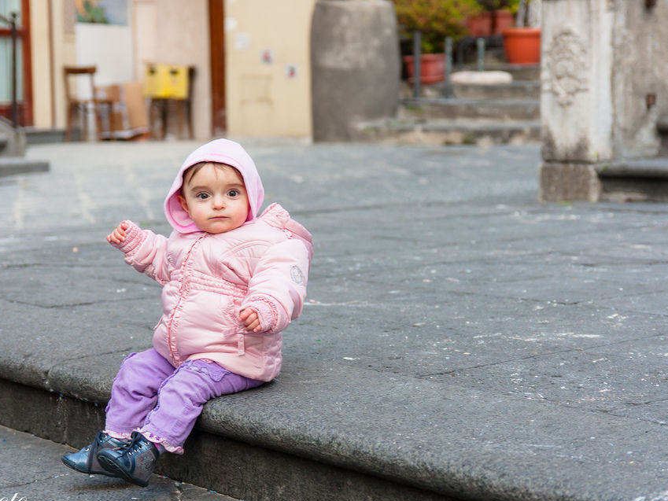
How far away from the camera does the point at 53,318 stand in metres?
3.13

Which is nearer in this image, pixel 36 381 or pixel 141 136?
pixel 36 381

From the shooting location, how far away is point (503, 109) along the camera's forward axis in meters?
11.7

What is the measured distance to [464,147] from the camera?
11.1 m

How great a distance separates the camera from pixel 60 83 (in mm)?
14487

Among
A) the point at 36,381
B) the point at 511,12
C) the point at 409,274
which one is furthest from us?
the point at 511,12

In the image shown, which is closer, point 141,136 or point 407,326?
point 407,326

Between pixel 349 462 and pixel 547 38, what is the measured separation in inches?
193

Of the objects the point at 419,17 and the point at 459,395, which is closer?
the point at 459,395

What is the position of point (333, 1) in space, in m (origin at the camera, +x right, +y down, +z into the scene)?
(-0.01, -2.97, 12.57)

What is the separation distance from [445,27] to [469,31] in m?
1.13

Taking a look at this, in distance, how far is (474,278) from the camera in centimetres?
389

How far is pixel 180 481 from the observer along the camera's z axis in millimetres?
2386

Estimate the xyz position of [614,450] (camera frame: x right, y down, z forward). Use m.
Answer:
(0.50, 0.36, 1.86)

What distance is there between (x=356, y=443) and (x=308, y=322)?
122 cm

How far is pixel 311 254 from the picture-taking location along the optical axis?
99.4 inches

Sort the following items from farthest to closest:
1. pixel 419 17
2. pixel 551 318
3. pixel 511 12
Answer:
pixel 511 12
pixel 419 17
pixel 551 318

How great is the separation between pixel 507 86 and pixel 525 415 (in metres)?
10.7

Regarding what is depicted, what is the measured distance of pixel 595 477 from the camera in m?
1.74

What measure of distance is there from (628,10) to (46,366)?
4773mm

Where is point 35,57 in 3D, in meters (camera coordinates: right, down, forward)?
(-4.02, -2.59, 14.13)

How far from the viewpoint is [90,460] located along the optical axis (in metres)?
2.27

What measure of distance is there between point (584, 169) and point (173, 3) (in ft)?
36.2
